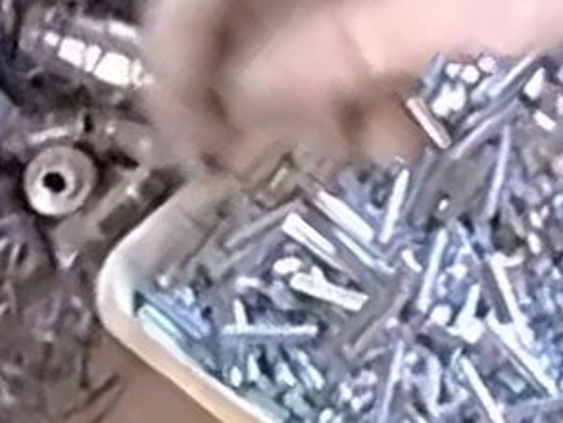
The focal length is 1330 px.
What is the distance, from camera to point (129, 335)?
1.244 feet

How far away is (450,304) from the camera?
0.386 metres

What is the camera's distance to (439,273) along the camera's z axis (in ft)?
1.281

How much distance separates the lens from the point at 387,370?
37.5cm

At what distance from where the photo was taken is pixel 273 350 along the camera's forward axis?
38.4cm

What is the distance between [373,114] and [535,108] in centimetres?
12.7

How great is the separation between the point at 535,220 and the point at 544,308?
0.093ft

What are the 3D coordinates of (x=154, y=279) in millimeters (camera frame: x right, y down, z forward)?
(-37, 20, 397)

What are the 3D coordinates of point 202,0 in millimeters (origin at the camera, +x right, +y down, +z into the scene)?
(-17, -45, 287)

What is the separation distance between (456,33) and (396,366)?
0.405 ft

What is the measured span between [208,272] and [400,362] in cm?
6.5

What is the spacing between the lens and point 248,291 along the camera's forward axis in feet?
1.286

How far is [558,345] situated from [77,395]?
0.141 meters

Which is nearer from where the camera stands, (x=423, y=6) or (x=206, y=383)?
(x=423, y=6)

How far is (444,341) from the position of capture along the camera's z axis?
379 millimetres

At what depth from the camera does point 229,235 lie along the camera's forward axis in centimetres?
40.5

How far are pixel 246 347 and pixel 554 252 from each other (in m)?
0.096

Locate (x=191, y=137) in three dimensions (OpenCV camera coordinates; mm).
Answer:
(-20, -17, 302)

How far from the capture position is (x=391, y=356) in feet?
1.238
